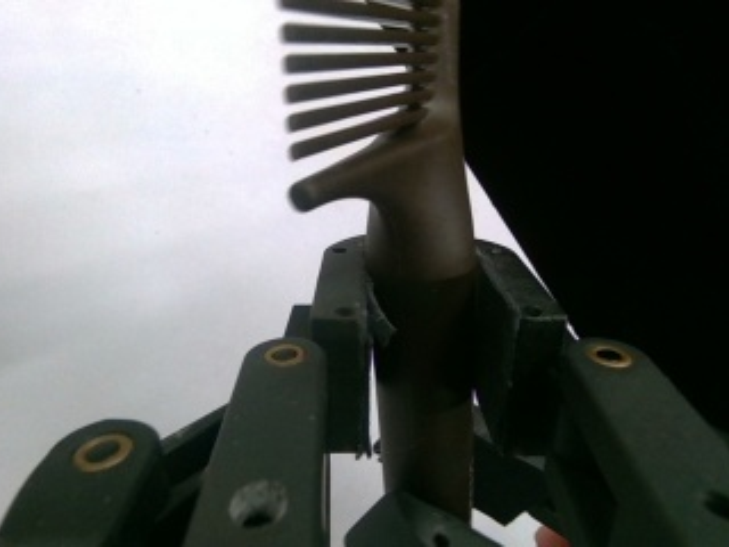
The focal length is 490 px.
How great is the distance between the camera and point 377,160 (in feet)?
0.26

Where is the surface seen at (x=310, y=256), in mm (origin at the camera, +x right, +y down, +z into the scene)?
(-29, -9, 263)

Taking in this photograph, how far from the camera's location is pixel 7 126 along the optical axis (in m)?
0.19

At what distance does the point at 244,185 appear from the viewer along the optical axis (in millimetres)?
254

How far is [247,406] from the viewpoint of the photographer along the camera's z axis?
0.06 meters

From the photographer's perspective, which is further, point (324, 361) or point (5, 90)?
point (5, 90)

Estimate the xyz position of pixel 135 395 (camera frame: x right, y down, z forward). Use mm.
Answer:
(-82, 44, 175)

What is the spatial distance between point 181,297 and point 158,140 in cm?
8.0

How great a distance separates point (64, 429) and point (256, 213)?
0.13m

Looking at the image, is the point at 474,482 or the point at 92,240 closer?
the point at 474,482

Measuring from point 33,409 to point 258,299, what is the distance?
9.8 cm

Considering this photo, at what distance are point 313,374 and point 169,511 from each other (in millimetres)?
24

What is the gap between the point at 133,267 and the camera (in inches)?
7.70

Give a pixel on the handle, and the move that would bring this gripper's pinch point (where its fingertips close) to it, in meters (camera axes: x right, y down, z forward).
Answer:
(420,331), offset (0.000, 0.004, -0.021)

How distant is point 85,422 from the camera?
0.16 metres

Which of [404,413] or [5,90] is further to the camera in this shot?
[5,90]

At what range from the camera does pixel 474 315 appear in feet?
0.31

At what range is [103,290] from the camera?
0.18 metres
